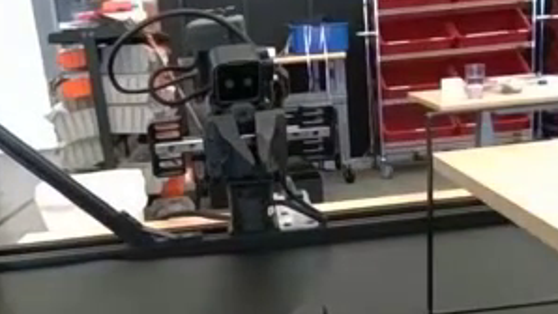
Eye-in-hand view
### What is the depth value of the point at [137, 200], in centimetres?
around 244.6 cm

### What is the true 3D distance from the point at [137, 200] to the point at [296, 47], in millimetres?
around 2477 mm

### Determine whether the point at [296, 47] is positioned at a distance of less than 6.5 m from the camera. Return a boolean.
true

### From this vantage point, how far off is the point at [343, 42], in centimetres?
around 461.1 cm

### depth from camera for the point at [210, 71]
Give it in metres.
around 0.615 m

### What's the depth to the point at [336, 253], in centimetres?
around 72.3 cm

